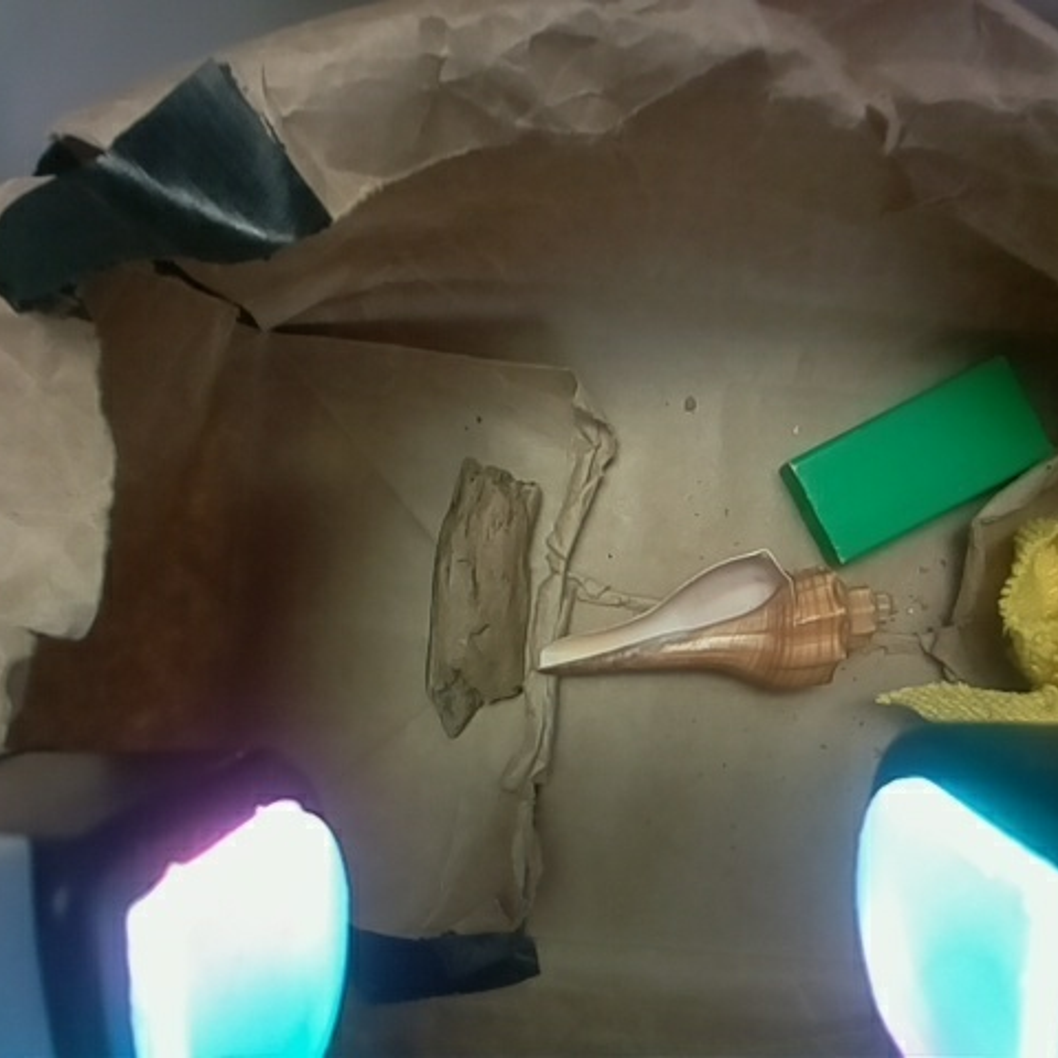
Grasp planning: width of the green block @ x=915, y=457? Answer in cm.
2.9

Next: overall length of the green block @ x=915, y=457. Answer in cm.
6.3

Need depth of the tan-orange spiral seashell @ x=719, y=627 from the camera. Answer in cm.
17.2

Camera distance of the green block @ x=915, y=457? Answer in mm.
178

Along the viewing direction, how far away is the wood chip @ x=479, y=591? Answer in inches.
7.0

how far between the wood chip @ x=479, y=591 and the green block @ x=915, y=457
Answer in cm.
11.3

